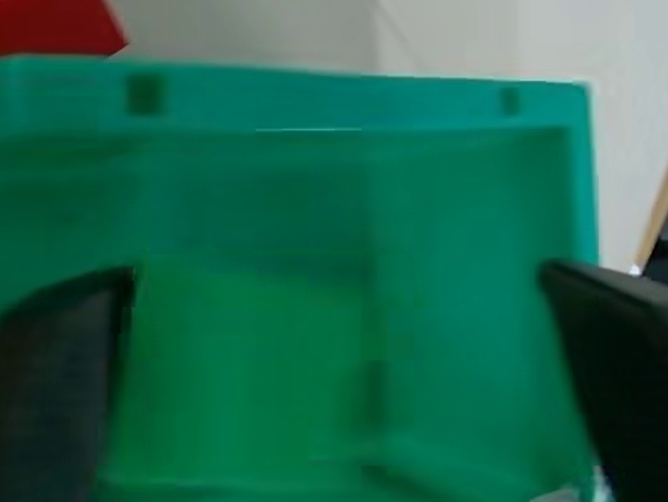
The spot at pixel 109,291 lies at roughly 91 millimetres from the camera.
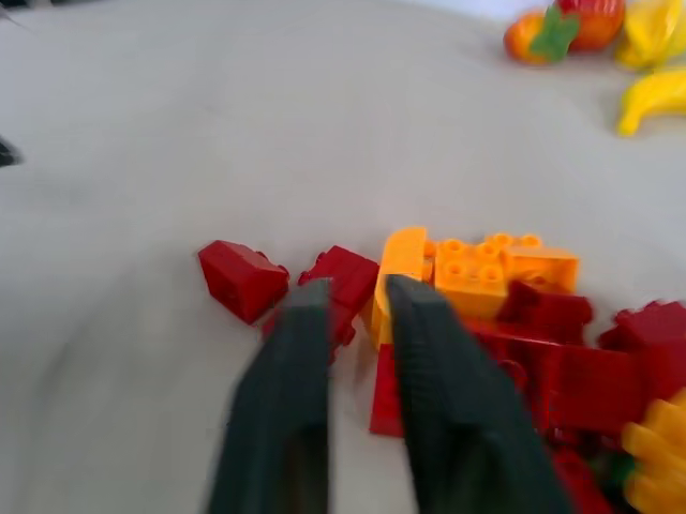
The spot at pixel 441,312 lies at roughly 76 millimetres from the camera.
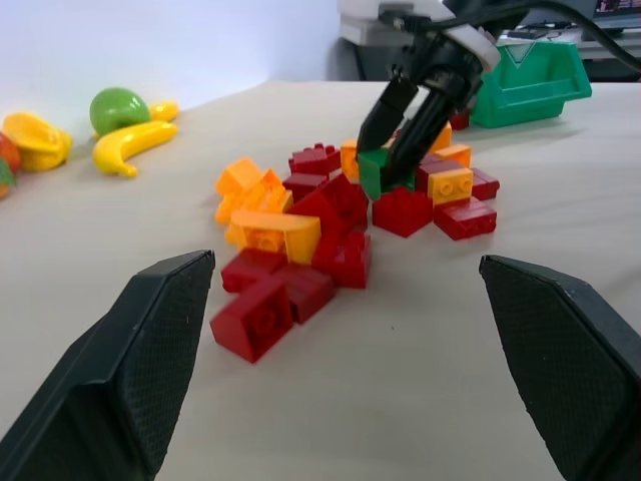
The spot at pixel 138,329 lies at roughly 63 millimetres from the camera.
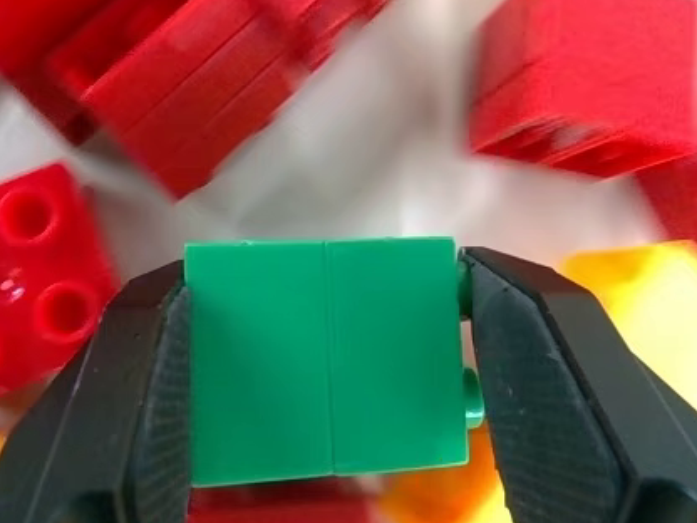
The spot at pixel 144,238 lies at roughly 118 millimetres from the camera.
